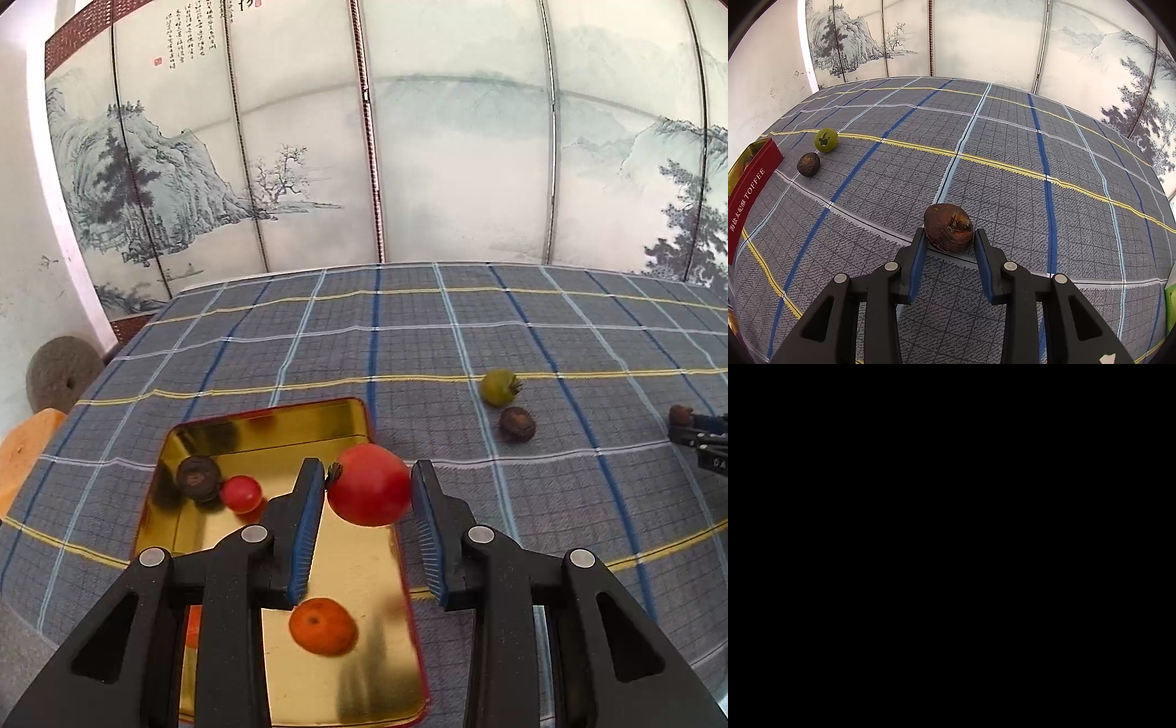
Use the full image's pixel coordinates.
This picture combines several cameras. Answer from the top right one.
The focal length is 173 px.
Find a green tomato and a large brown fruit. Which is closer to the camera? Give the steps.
Green tomato: pixel (825, 140), depth ~ 18.3 cm
Large brown fruit: pixel (948, 227), depth ~ 10.9 cm
Compare the depths: 10.9 < 18.3
Answer: large brown fruit
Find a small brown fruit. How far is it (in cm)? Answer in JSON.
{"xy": [808, 164], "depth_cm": 16.1}
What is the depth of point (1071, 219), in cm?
13.9
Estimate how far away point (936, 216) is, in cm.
11.4
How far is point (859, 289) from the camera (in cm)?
6.3
